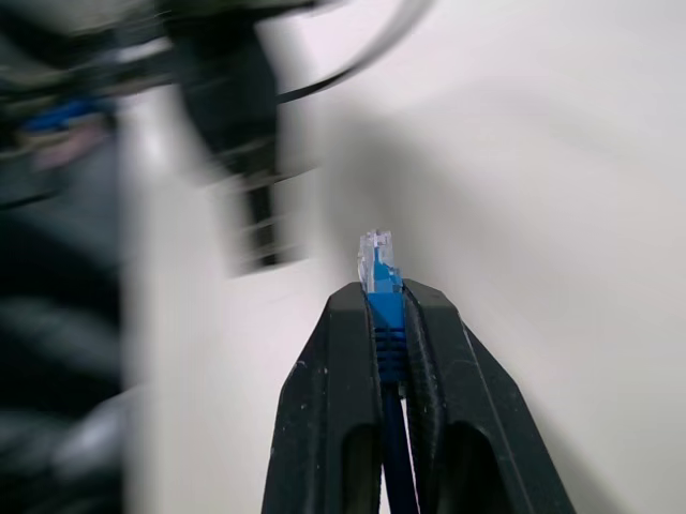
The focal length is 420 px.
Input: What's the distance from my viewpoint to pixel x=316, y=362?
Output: About 6.9 cm
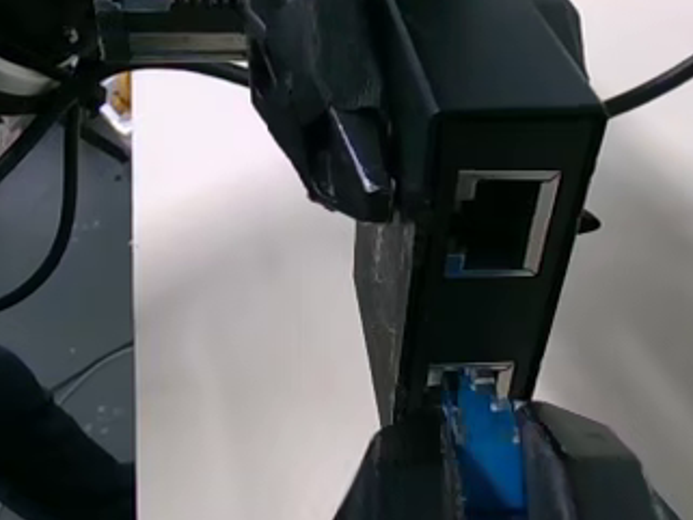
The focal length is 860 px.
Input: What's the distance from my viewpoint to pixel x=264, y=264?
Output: About 34.6 cm
